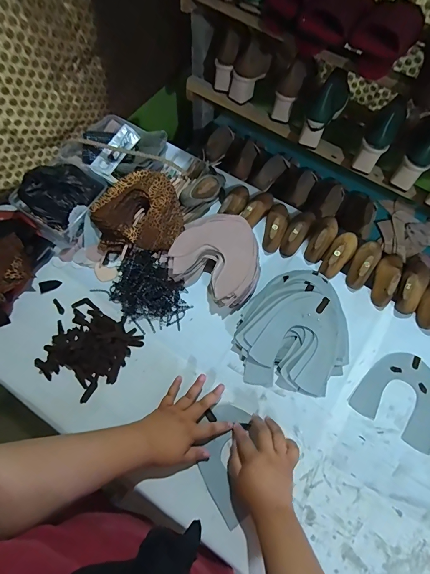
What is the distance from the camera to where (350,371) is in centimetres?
65.4

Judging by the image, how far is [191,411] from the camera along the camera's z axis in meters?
0.574

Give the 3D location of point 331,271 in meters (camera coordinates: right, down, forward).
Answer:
(0.258, -0.034, 0.736)

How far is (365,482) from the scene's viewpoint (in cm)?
57.2

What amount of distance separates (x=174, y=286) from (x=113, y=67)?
0.603 metres

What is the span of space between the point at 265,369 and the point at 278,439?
0.449 ft

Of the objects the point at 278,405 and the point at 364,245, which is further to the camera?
the point at 364,245

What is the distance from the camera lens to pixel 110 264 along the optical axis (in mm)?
730

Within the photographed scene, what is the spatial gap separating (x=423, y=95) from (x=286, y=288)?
403mm

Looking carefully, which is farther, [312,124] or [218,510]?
[312,124]

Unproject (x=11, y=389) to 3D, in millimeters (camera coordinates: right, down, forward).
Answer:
(-381, 191, 619)

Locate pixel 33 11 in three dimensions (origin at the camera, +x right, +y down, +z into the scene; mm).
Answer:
(-342, -519, 624)

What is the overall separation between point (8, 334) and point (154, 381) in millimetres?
310

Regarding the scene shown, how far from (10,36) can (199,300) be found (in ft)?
2.007

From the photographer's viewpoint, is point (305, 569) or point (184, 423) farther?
point (184, 423)

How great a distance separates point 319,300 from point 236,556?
447 mm

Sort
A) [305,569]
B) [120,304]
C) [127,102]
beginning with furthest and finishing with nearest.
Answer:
1. [127,102]
2. [120,304]
3. [305,569]

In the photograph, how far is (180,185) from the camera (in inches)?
32.09

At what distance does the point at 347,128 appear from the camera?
3.397 ft

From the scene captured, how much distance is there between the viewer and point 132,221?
73.7cm

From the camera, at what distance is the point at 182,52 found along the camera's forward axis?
1060 mm

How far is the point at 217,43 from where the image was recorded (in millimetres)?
849

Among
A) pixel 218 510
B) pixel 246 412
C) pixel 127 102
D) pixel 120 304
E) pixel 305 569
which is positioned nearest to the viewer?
pixel 305 569
